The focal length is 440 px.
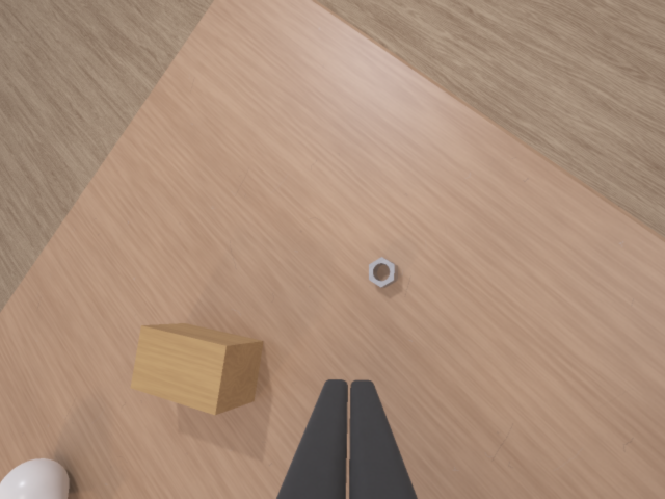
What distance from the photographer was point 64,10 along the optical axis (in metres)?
1.60

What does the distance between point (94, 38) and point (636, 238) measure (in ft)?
5.82

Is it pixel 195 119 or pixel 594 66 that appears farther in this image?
pixel 594 66

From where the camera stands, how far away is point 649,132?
32.34 inches

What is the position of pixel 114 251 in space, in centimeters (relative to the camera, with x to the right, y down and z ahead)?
(-14.5, 0.1, 29.9)

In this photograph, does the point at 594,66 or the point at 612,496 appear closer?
the point at 612,496

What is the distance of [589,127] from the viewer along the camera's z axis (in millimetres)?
865

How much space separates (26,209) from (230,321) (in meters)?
1.65

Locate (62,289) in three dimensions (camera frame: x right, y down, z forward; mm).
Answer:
(-189, 28, 315)

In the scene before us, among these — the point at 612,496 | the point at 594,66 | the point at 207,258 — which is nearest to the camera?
the point at 612,496

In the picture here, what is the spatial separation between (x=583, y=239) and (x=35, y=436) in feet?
1.18

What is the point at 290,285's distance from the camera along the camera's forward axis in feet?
0.79

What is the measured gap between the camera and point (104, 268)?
0.988ft

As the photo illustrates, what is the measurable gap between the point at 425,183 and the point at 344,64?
84mm

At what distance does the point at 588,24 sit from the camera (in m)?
0.89

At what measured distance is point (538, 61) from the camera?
0.92 metres

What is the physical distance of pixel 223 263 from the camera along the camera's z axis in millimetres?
262
